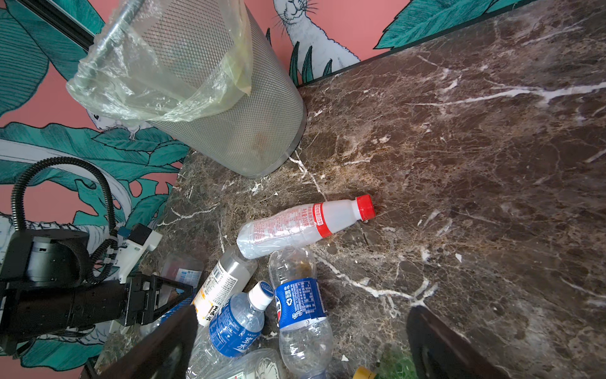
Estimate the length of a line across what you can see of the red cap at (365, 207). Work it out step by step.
Physical size ≈ 2.9 cm
Edge pixels: (362, 196), (369, 218)
Size in pixels = sqrt((369 - 362)^2 + (218 - 196)^2) = 23 px
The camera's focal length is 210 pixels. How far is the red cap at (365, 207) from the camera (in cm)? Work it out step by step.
Depth = focal length * physical size / size in pixels = 210 * 2.9 / 23 = 26.5 cm
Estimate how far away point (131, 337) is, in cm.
49.6
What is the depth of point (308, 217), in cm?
28.6
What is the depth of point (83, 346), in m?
0.557
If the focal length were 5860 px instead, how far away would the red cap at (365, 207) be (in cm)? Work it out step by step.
Depth = focal length * physical size / size in pixels = 5860 * 2.9 / 23 = 738.9 cm
